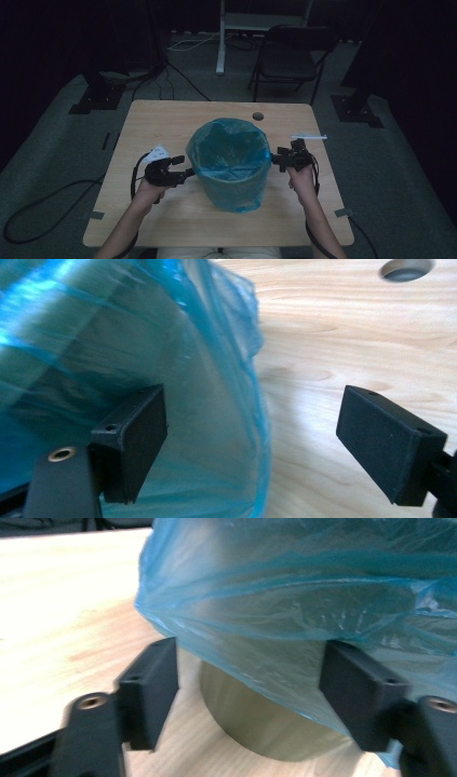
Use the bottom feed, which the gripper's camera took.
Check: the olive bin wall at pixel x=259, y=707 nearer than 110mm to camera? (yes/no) no
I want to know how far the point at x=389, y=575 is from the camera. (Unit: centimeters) I'd estimate 7.7cm.
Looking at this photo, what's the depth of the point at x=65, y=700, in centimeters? Its depth is about 19.1cm.
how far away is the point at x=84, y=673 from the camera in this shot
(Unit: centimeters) 21.1cm or so.
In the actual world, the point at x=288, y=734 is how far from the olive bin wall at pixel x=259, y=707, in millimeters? roughly 31mm
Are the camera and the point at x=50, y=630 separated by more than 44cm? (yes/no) no
